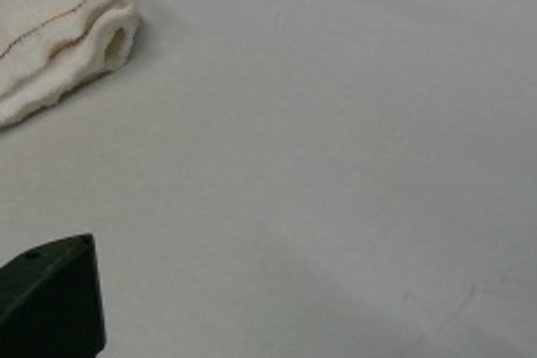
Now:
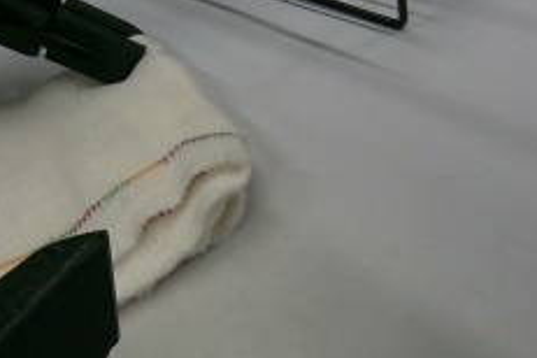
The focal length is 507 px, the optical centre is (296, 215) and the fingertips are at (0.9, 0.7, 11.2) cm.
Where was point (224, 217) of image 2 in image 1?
[115, 45]
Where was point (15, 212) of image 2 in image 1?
out of view
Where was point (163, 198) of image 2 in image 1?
[70, 32]
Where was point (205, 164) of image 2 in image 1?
[102, 6]
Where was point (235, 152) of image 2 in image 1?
out of view
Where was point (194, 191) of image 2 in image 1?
[92, 26]
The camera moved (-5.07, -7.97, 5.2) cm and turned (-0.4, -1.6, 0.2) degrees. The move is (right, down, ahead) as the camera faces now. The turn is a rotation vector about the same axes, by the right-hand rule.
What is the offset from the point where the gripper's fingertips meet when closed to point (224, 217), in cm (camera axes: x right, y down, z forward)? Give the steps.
Match in image 1: (115, 45)
Lens distortion: small
Without the rotation = (115, 45) rotated by (0.4, 1.6, -0.2) degrees = (130, 43)
Shift in y = 43 - 217 = -174 px
Pixels from centre = 43 - 215 = -172 px
Depth = (focal length * move down - pixels from centre * move ahead) / shift = (507 * (-7.97) - (-172) * 5.2) / (-174) = (-4040.79 - (-894.4)) / (-174) = -3146.39 / (-174) = 18.1 cm
Right of the camera = (x - centre x) * depth / focal length = (224 - 296) * 18.1 / 507 = -2.6 cm
Down from the camera = (y - centre y) * depth / focal length = (217 - 215) * 18.1 / 507 = 0.1 cm
Offset = (right, down, depth) - fingertips = (-2.6, 0.1, 18.1) - (0.9, 0.7, 11.2) = (-3.5, -0.6, 6.9) cm
Between the fingers? no
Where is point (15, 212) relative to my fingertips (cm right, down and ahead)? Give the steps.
Match in image 1: out of view, so can't triangulate
Depth: about 19.8 cm
Right of the camera = (x - centre x) * depth / focal length = (15 - 296) * 19.8 / 507 = -11.0 cm
Down from the camera = (y - centre y) * depth / focal length = (212 - 215) * 19.8 / 507 = -0.1 cm
Offset = (right, down, depth) - fingertips = (-11.0, -0.1, 19.8) - (0.9, 0.7, 11.2) = (-11.9, -0.8, 8.6) cm
Between the fingers? no
